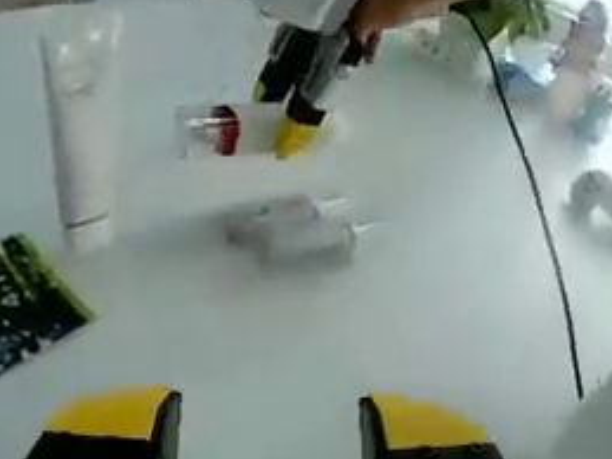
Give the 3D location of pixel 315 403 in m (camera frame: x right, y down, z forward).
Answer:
(0.007, 0.118, 0.324)

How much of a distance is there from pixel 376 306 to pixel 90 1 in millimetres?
2753

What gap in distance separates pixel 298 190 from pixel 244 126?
122mm

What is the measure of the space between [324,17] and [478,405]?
0.310 m

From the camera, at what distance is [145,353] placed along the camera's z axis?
32.6 cm

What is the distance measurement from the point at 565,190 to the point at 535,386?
0.402m

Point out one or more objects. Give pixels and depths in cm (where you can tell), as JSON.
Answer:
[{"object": "long white tube", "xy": [79, 126], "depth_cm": 31.8}, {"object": "black cable", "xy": [525, 154]}, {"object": "bottle", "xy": [209, 128], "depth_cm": 41.6}]

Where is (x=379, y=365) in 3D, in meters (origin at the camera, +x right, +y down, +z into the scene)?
(0.055, 0.102, 0.362)

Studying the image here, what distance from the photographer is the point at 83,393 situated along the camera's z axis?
0.287m

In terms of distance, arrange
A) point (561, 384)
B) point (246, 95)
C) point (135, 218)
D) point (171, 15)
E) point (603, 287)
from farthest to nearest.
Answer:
point (171, 15)
point (246, 95)
point (603, 287)
point (135, 218)
point (561, 384)

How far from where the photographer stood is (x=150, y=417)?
0.313 ft

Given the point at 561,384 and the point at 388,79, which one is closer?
the point at 561,384

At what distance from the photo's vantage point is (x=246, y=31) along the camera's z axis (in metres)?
0.966

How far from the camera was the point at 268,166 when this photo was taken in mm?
553

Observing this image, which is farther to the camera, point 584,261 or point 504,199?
point 504,199

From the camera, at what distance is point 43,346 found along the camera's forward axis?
30.5cm

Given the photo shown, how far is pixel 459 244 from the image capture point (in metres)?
0.505

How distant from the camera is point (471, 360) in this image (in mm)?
379
